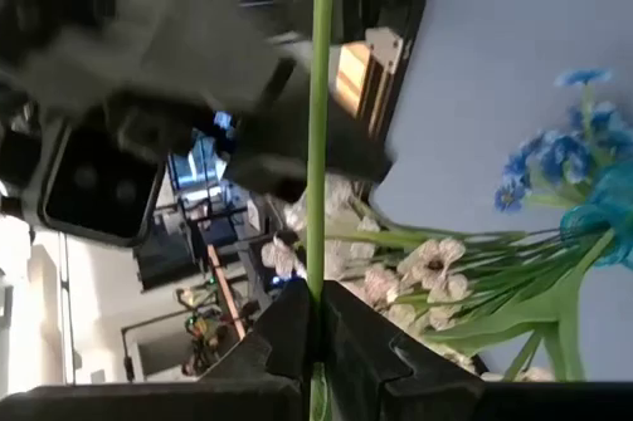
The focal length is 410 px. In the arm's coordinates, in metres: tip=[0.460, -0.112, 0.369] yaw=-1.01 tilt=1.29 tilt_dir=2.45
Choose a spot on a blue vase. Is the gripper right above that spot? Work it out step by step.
Blue vase: at (629, 205)
Spot straight below the gripper: right of the picture
Error right in the picture ≈ -0.081 m
Error up in the picture ≈ -0.074 m
Picture right, in the arm's axes = (cos(yaw), sin(yaw)) = (cos(-1.01), sin(-1.01)) = (0.532, -0.847)
Picture up, in the arm's axes = (-sin(yaw), cos(yaw)) = (0.847, 0.532)
Move = error right · picture right + error up · picture up = -0.081 · (0.532, -0.847) + (-0.074) · (0.847, 0.532) = (-0.106, 0.029) m
Target = tip + move = (0.460, -0.112) + (-0.106, 0.029) = (0.354, -0.083) m
Distance to move = √((-0.106)² + 0.029²) = 0.110 m
Lined up (within 0.02 m)? 0.110 ≥ 0.02, so no
